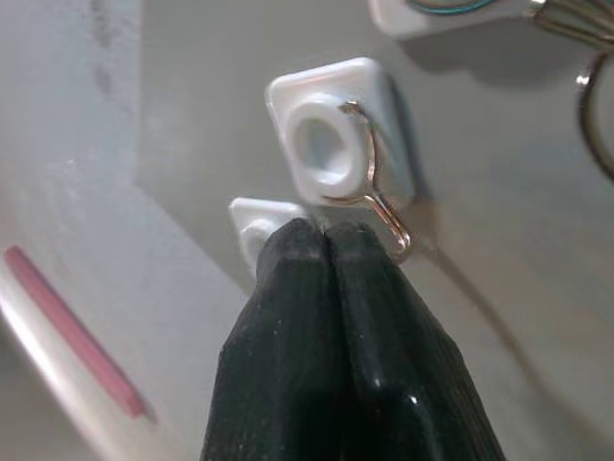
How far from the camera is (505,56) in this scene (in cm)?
8.2

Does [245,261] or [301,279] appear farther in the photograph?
[245,261]

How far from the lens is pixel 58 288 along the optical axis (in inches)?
20.56

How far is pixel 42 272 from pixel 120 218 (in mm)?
332

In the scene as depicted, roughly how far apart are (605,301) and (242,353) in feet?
0.252

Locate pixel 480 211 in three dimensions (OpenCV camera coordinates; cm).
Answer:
(3.9, -0.4, 10.5)

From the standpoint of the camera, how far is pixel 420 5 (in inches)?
3.36

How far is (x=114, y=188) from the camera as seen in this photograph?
0.263 metres

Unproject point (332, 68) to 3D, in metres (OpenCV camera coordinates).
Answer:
(0.006, -0.039, 0.110)

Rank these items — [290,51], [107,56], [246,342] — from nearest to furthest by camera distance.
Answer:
[246,342] < [290,51] < [107,56]

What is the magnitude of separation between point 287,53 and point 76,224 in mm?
295

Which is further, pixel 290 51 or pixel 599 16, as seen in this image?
pixel 290 51

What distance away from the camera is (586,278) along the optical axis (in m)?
0.095

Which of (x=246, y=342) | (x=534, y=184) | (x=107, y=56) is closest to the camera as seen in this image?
(x=246, y=342)

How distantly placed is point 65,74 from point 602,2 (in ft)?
0.806

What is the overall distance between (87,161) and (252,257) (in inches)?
6.17

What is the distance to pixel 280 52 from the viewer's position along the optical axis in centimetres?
12.1

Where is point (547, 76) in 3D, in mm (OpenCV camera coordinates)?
(41, -27, 79)

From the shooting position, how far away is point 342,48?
108 millimetres

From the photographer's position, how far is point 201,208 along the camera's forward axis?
0.202 meters

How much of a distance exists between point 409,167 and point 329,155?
22mm

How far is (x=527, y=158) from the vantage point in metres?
0.090

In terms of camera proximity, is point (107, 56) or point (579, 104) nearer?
point (579, 104)
